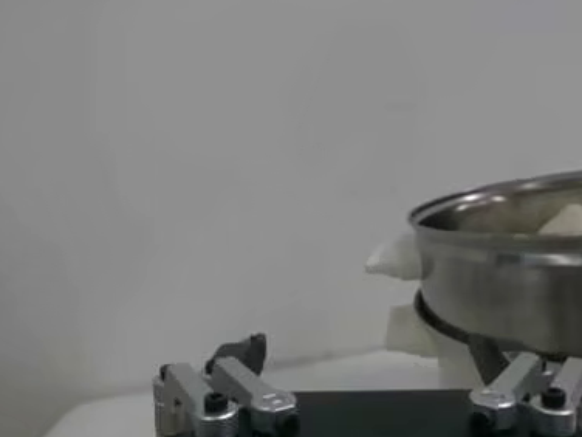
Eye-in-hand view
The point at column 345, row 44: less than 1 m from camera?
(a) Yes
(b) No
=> (a)
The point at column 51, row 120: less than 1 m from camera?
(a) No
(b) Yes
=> (b)
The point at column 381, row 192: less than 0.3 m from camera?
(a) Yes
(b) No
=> (b)
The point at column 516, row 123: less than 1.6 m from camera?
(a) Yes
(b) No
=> (a)
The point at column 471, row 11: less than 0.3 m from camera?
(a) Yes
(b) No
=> (b)
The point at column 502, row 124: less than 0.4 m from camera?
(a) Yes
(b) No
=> (b)
